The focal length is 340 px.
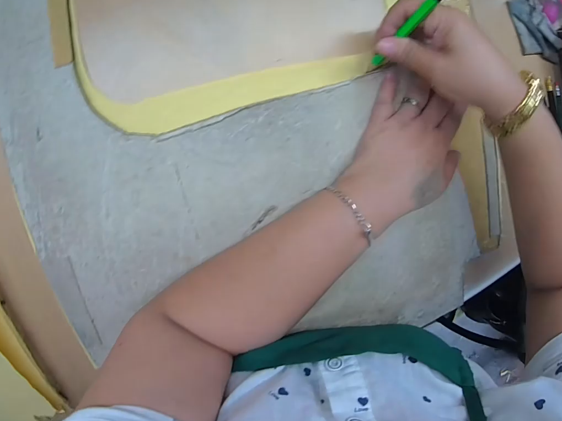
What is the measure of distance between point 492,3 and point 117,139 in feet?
1.30

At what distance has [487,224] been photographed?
12.87 inches

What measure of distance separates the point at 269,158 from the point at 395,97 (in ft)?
0.39

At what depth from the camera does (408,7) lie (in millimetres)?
196

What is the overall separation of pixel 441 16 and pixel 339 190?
14.6cm

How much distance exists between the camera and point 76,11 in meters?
0.20

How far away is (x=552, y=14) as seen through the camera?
0.879 feet

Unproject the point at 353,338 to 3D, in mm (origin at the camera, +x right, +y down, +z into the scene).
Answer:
(54, 98, 241)

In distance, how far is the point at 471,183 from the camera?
12.35 inches

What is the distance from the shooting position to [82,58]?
0.21 meters

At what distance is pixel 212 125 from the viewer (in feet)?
0.81

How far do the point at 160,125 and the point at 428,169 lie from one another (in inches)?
8.29

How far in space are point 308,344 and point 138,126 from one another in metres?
0.21

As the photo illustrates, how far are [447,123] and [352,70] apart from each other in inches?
3.82

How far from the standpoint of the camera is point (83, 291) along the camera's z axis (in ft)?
0.87

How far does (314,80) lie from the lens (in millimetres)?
252

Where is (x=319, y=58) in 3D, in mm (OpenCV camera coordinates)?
(31, -122, 253)

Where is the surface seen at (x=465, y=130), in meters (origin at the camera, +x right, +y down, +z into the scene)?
(0.188, -0.077, 0.302)
